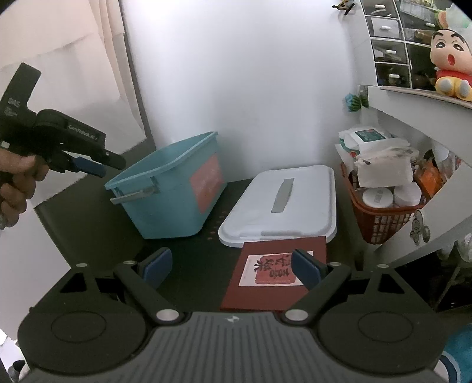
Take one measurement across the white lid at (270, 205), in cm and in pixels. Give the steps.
Physical size ≈ 19.7 cm
Edge pixels: (232, 208), (335, 202)
Size in the image = sqrt((335 - 232)^2 + (208 - 202)^2) = 103 px
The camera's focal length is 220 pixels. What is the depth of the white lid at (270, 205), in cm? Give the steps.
Distance from the camera = focal length * physical size / size in the image = 220 * 19.7 / 103 = 42.1 cm
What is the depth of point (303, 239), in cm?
26.3
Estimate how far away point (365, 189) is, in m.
0.303
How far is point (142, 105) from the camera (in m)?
0.608
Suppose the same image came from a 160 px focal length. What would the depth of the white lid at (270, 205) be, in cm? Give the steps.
Distance from the camera = focal length * physical size / size in the image = 160 * 19.7 / 103 = 30.6 cm
